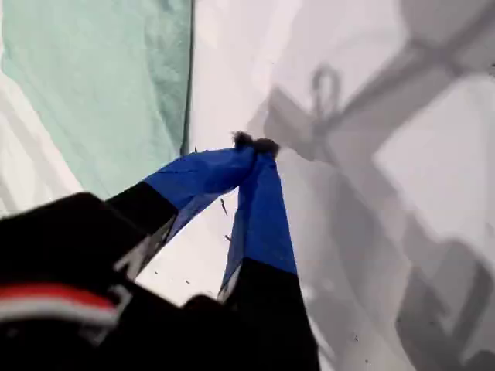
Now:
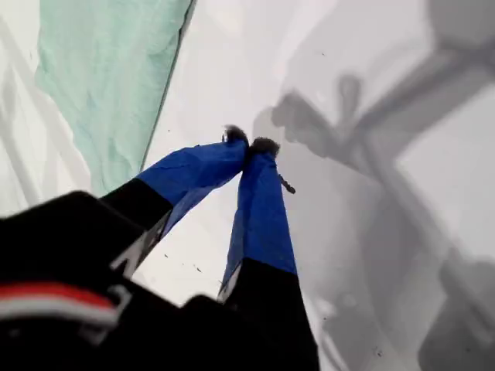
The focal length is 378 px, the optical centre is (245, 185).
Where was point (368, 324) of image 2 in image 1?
[345, 303]
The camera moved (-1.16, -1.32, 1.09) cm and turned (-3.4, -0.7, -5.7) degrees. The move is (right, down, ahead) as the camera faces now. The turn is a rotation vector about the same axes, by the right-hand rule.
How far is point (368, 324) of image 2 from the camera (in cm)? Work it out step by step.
In image 1: (345, 303)
Lens distortion: small
Corrected for the turn = (345, 303) rotated by (3.4, 0.7, 5.7) degrees = (337, 289)
Parallax in y = 289 - 324 = -35 px
Pixels from centre = 289 - 185 = 104 px
Depth = (focal length * move down - pixels from centre * move ahead) / parallax = (378 * (-1.32) - 104 * 1.09) / (-35) = (-498.96 - 113.36) / (-35) = -612.32 / (-35) = 17.5 cm
